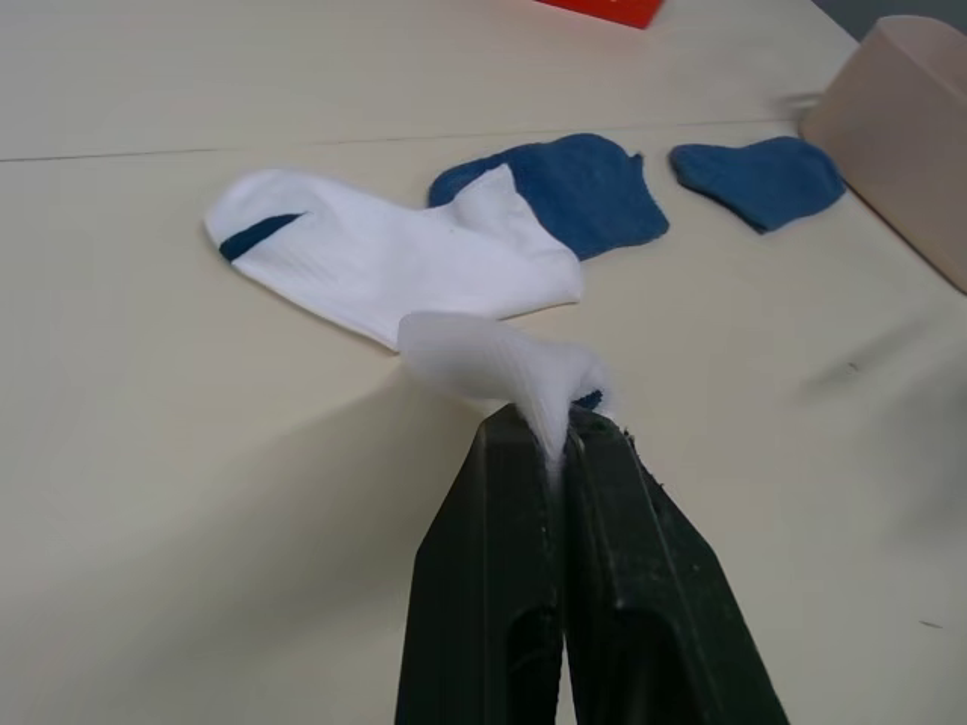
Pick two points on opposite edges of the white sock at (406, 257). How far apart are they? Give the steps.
Real size ≈ 16.9 cm
Opposite edges: (232, 261), (574, 255)
Apparent size = √((574 − 232)² + (261 − 255)²) = 342 px
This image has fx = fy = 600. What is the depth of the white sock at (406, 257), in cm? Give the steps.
Distance = focal length × real size / apparent size = 600 × 16.9 / 342 = 29.6 cm
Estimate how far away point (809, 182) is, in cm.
45.9
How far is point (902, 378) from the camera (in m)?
0.365
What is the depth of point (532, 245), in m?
0.306
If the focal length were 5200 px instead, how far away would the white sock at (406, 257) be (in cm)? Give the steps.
Distance = focal length × real size / apparent size = 5200 × 16.9 / 342 = 257.0 cm
